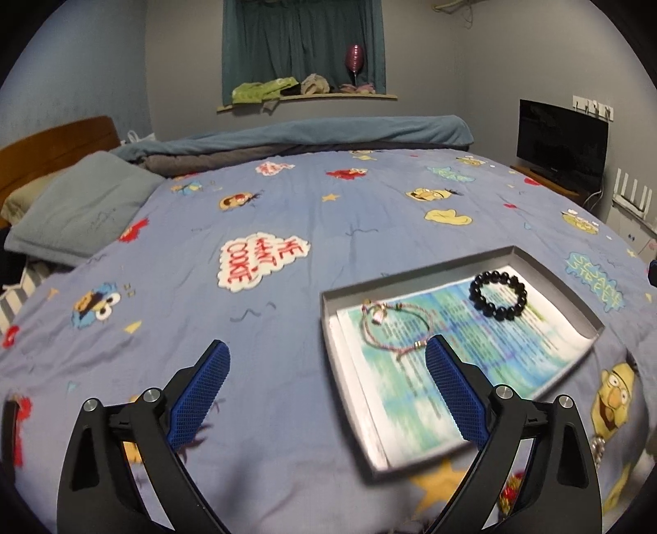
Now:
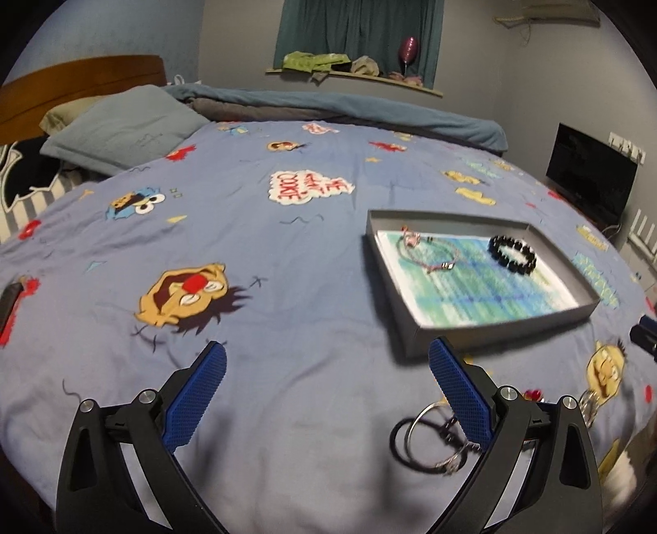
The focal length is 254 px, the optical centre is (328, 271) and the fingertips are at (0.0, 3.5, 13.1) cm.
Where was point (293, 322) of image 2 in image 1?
[252, 459]
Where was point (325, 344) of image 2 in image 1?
[287, 480]
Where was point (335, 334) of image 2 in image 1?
[296, 466]
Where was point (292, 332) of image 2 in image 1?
[253, 471]
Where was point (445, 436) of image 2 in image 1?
out of view
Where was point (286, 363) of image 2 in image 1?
[252, 503]
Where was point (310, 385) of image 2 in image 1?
[279, 519]
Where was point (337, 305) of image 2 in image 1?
[296, 430]
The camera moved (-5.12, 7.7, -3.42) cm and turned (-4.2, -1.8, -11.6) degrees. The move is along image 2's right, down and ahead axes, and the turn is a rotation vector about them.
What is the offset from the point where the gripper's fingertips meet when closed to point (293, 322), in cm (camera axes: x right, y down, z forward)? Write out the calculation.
Match in image 1: (252, 459)
Lens distortion: too large to triangulate
Estimated depth ~ 19.8 cm
Right of the camera = (x - centre x) * depth / focal length = (293 - 328) * 19.8 / 254 = -2.7 cm
Down from the camera = (y - centre y) * depth / focal length = (322 - 271) * 19.8 / 254 = 4.0 cm
Offset = (right, down, depth) - fingertips = (-2.7, 4.0, 19.8) - (0.0, 3.5, 13.1) = (-2.7, 0.5, 6.7) cm
Between the fingers? no
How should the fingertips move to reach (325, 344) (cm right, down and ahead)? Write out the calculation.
Match in image 1: (287, 480)
Lens distortion: too large to triangulate
Estimated depth ~ 18.1 cm
Right of the camera ~ -0.3 cm
Down from the camera ~ 5.4 cm
Offset = (right, down, depth) - fingertips = (-0.3, 5.4, 18.1) - (0.0, 3.5, 13.1) = (-0.3, 1.9, 5.0) cm
Between the fingers? no
